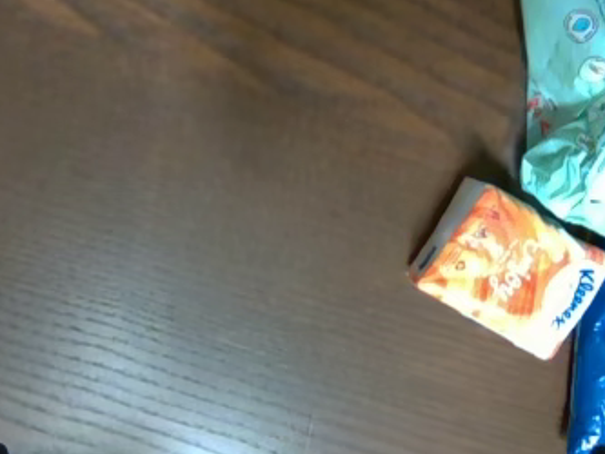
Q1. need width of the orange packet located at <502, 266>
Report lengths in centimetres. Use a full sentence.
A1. From the image, the width of the orange packet located at <502, 266> is estimated at 5.1 centimeters.

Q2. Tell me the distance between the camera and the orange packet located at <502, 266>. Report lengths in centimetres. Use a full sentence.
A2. Relative to the camera, the orange packet located at <502, 266> sits at a depth of 24.8 centimeters.

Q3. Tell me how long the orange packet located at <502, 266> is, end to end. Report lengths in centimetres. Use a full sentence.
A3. The object referred to as the orange packet located at <502, 266> is roughly 7.2 centimeters long.

